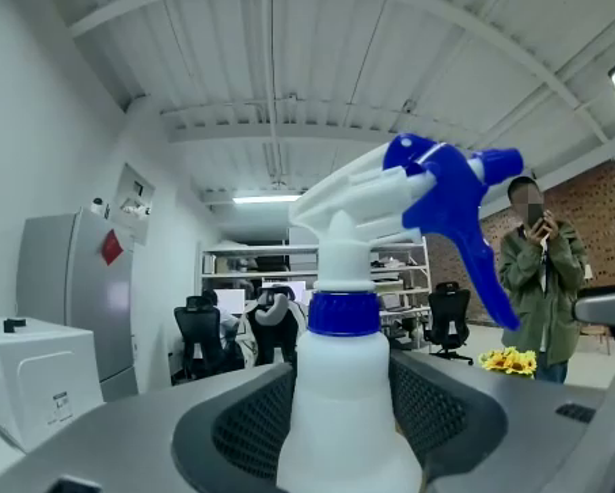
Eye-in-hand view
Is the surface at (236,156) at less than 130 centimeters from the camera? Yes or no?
no
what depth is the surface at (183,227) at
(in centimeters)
~268.1 centimeters
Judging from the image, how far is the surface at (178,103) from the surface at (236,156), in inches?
~39.0 inches
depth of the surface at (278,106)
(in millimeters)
~1859 millimeters
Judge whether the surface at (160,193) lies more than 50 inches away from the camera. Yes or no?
yes
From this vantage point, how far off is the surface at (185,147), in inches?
~89.7 inches
